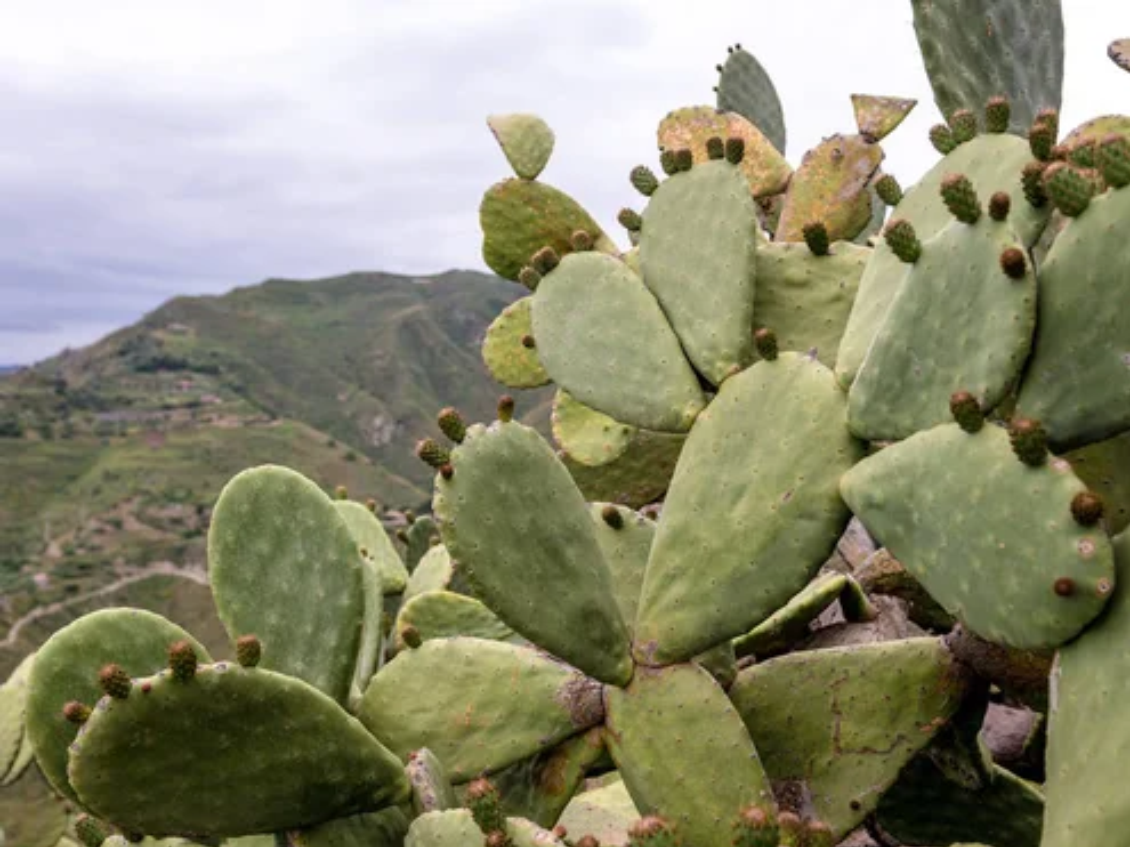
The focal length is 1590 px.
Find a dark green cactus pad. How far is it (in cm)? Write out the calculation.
Location: (229, 756)
Opposite edges: (69, 752), (402, 765)
Apparent size = √((402 - 69)² + (765 - 752)²) = 333 px
Physical size ≈ 30.5 cm
Distance from the camera = focal length · physical size / apparent size = 1590 · 30.5 / 333 = 145.6 cm
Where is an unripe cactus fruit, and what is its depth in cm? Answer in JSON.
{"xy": [756, 845], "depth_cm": 117.2}
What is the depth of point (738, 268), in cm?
183.4
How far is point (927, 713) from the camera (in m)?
1.557
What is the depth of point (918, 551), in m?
1.390
